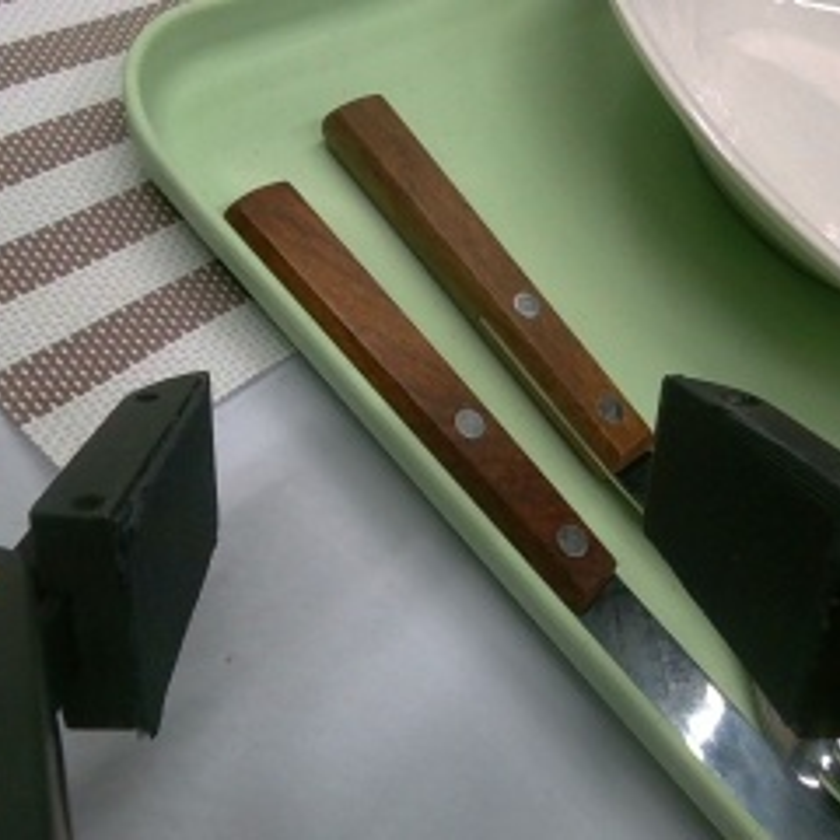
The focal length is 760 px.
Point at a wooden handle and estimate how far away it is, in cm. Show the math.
Position in the image: (278, 222)
Opposite edges: (252, 194), (600, 592)
Size in pixels = sqrt((600 - 252)**2 + (592 - 194)**2) = 529 px
Real size ~ 9.8 cm
Distance = focal length * real size / size in pixels = 760 * 9.8 / 529 = 14.1 cm
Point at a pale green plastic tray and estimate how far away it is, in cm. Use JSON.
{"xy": [512, 78], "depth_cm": 21.0}
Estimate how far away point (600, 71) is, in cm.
22.5
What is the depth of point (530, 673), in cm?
13.5
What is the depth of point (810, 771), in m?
0.132
